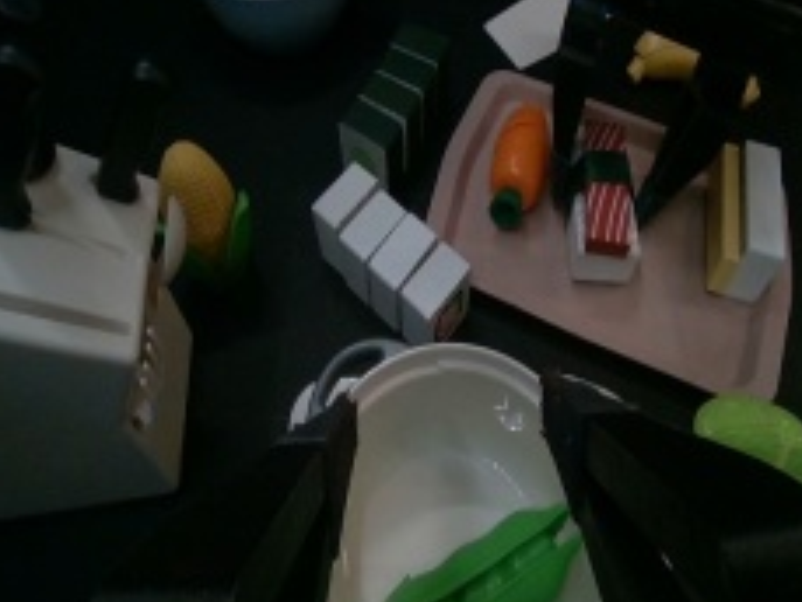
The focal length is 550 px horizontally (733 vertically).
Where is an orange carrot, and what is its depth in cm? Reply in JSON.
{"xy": [520, 166], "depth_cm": 33.6}
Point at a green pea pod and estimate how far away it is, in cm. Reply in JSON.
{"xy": [488, 586], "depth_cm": 23.4}
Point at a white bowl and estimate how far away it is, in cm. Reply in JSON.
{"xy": [453, 446], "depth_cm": 27.9}
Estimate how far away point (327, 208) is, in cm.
32.0
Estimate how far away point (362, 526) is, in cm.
26.5
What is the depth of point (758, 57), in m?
0.24
